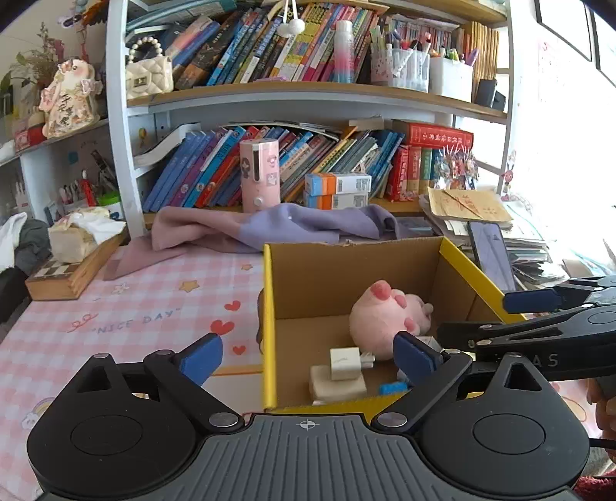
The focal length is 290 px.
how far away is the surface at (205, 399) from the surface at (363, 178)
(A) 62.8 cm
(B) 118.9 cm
(A) 62.8 cm

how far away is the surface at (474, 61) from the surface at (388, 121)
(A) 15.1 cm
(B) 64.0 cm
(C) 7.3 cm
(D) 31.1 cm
(D) 31.1 cm

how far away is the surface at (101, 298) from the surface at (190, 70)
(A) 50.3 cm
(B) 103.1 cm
(A) 50.3 cm

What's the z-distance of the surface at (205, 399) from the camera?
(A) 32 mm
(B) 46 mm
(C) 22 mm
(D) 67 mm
(D) 67 mm

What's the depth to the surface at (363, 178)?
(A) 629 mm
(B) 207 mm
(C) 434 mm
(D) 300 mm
(A) 629 mm

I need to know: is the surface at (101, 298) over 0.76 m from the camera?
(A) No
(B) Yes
(A) No

